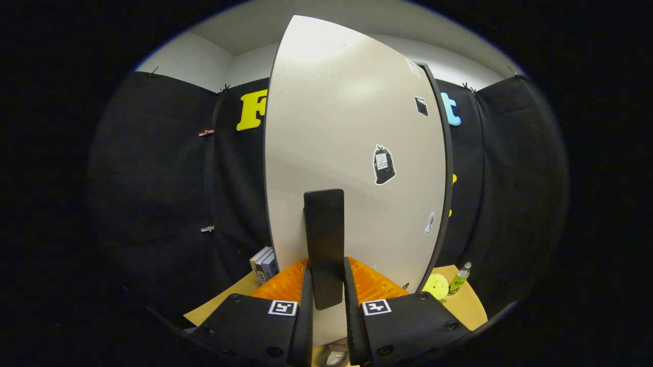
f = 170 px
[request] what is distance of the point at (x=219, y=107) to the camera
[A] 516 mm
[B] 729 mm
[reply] [B] 729 mm
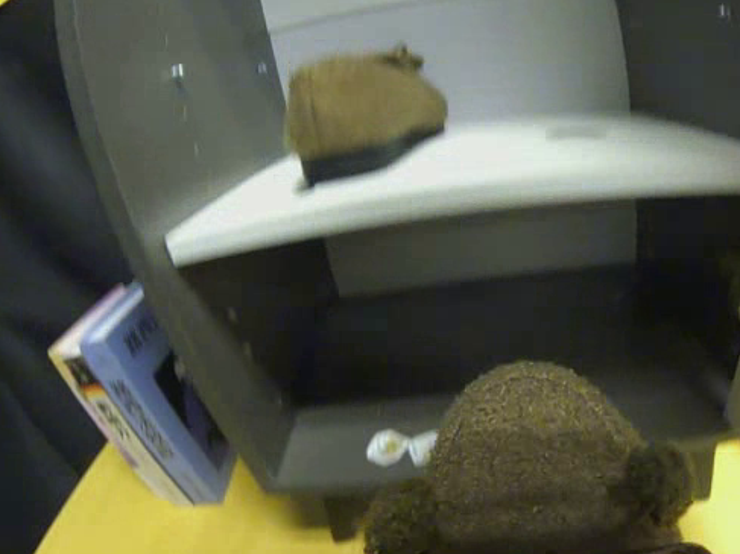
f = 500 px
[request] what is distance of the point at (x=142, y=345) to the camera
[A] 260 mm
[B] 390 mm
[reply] [B] 390 mm
